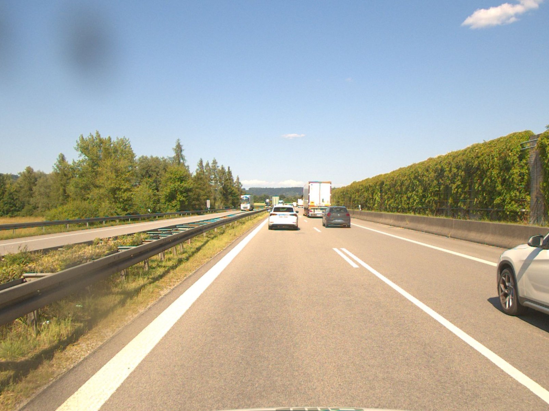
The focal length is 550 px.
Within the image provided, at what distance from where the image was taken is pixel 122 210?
59.5 m

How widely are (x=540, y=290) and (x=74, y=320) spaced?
5841 mm

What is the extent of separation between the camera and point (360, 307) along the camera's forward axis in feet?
26.8

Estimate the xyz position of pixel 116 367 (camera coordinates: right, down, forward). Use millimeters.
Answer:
(-1443, 1416, 5130)

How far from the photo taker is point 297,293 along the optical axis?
30.5ft

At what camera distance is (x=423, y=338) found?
6.19 m

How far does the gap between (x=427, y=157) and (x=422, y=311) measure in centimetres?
3334

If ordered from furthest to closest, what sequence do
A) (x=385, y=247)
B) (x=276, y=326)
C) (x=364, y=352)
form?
(x=385, y=247) > (x=276, y=326) > (x=364, y=352)

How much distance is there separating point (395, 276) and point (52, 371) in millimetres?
8033

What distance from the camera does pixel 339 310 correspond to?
785 centimetres

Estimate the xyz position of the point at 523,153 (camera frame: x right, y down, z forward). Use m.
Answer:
(10.82, -2.16, 23.81)

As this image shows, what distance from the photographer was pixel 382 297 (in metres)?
8.94

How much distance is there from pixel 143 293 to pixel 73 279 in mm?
2341

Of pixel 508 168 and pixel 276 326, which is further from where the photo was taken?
pixel 508 168

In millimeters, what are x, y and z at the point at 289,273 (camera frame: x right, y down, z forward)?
(331, 1399, 11969)

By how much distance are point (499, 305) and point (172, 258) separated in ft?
29.3

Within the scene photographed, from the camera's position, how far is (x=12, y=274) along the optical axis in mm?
6200

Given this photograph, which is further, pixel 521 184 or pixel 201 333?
pixel 521 184

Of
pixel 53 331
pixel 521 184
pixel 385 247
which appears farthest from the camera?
pixel 521 184

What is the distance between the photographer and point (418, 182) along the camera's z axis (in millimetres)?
41494

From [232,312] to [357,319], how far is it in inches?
67.5

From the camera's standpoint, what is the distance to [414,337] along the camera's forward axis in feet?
20.6

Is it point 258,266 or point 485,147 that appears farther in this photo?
point 485,147
